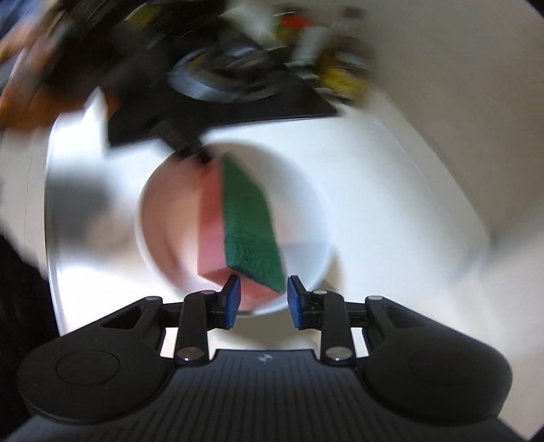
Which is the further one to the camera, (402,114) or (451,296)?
(402,114)

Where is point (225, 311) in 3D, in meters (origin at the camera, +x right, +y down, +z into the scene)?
(-0.015, 0.035, 0.094)

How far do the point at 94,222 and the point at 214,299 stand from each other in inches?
9.51

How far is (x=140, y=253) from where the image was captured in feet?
0.830

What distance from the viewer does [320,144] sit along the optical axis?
41.5 centimetres

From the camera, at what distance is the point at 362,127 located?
1.570ft

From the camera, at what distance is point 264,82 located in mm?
450

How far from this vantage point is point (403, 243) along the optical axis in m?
0.350

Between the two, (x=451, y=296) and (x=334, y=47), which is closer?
(x=451, y=296)

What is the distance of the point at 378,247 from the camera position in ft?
1.096

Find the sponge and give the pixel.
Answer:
(244,224)

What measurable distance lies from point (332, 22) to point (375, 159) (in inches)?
12.60

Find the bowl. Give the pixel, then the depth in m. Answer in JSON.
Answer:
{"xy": [306, 204], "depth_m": 0.260}

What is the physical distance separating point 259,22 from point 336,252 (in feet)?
2.680

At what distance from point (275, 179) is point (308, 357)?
232 mm

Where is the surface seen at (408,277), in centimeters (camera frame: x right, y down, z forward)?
(21.0, 8.4, 32.0)

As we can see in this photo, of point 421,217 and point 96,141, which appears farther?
point 421,217

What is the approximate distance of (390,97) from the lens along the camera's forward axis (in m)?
0.439

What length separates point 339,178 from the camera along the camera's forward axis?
1.254 ft
